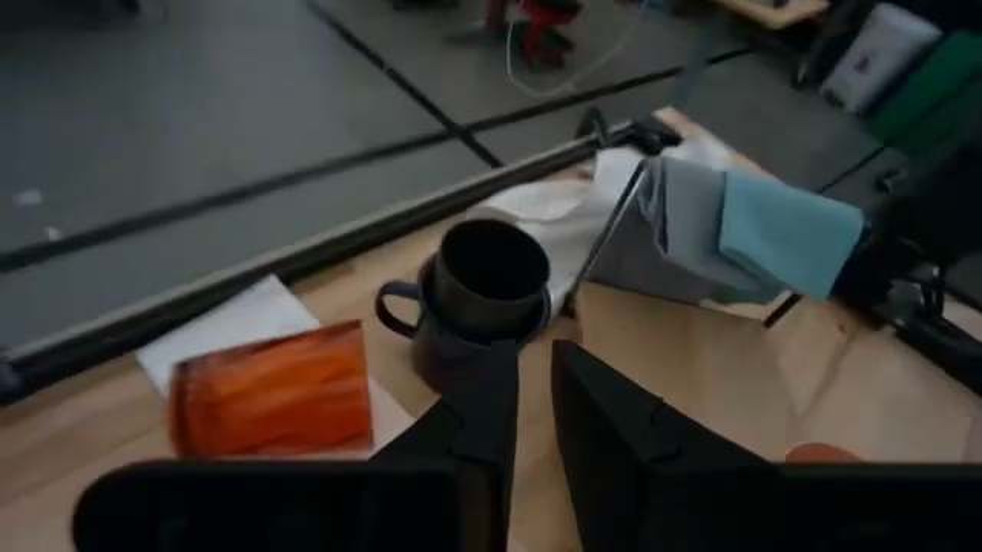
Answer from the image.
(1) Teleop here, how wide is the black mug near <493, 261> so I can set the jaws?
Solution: 7.8 centimetres
